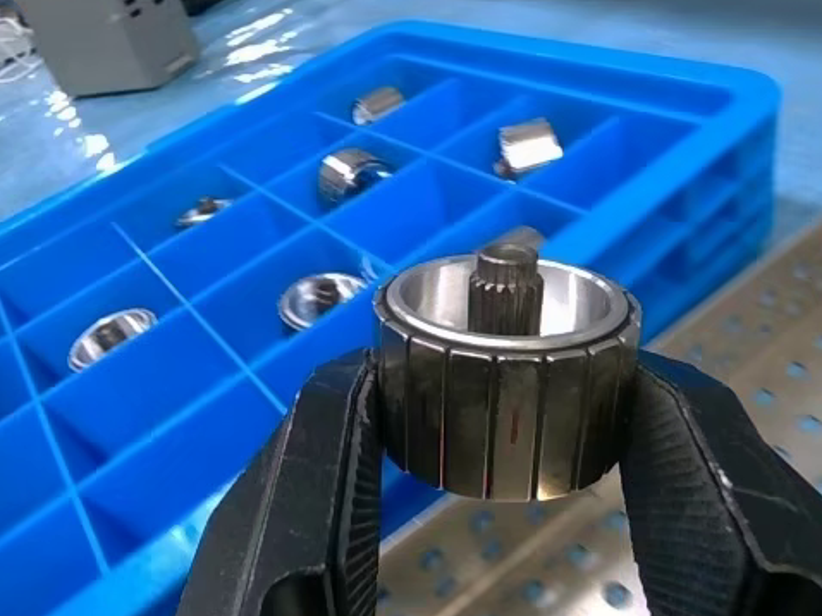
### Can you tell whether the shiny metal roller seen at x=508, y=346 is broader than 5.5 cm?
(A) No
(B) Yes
(A)

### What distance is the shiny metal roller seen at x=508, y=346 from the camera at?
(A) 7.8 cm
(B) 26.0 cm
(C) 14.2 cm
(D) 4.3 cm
(A)

